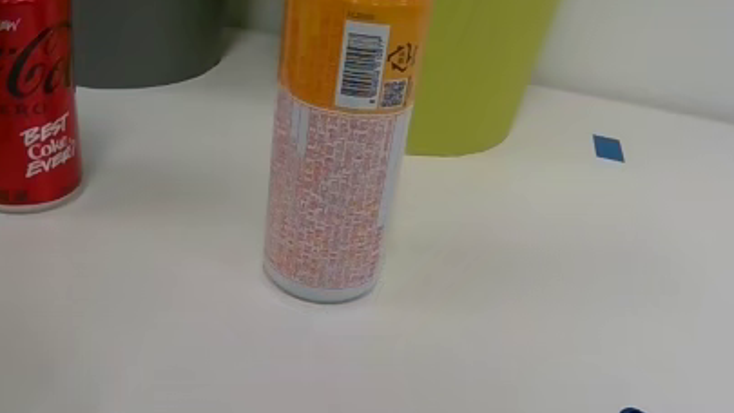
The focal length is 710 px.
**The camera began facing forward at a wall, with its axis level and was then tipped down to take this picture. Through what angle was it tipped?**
30 degrees

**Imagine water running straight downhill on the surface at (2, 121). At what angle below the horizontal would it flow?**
88 degrees

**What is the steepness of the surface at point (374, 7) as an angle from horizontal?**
88 degrees

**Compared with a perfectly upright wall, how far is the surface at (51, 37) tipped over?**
0 degrees

